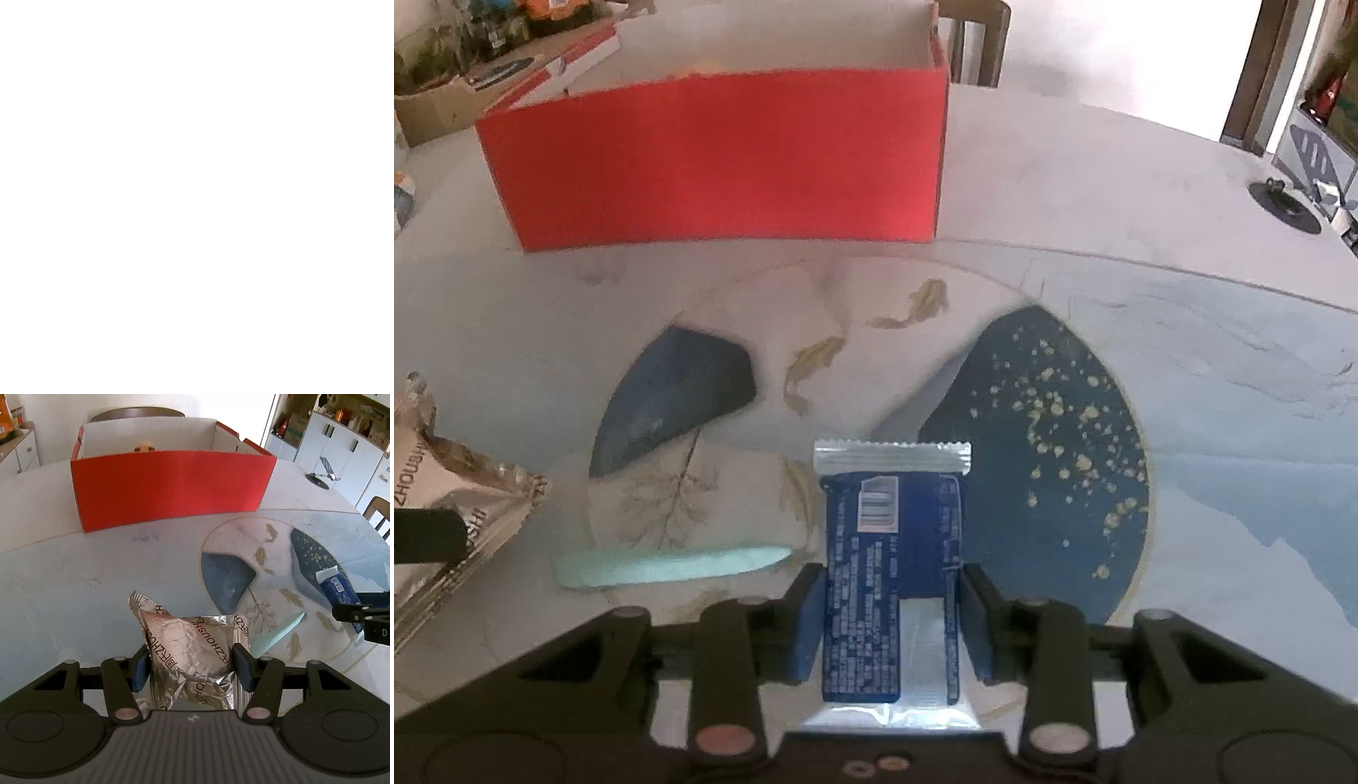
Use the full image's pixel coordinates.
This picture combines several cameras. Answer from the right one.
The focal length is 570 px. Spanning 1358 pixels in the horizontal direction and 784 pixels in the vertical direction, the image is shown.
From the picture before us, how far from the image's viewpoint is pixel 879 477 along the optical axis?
156mm

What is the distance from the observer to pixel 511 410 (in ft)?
0.80

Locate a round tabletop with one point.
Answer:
(1249, 349)

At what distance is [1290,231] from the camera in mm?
382

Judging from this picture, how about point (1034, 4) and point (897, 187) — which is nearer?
point (897, 187)

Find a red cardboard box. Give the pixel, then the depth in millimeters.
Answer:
(727,153), 278 millimeters

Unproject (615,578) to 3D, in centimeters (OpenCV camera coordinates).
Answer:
(-9.9, 6.8, 18.9)

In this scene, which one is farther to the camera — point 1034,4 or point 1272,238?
point 1034,4

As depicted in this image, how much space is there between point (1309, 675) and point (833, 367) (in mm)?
254

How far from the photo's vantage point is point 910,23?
0.39 metres

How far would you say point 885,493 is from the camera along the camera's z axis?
0.15 metres

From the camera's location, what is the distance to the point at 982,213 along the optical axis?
348 millimetres

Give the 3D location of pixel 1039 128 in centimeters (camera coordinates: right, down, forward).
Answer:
(14.3, -23.8, 45.2)

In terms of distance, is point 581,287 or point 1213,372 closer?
point 1213,372

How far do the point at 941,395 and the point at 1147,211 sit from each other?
24.8cm

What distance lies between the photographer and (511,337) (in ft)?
0.91

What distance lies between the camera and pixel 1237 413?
24.8 cm

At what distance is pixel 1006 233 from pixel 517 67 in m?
0.80

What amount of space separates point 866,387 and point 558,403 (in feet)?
0.49
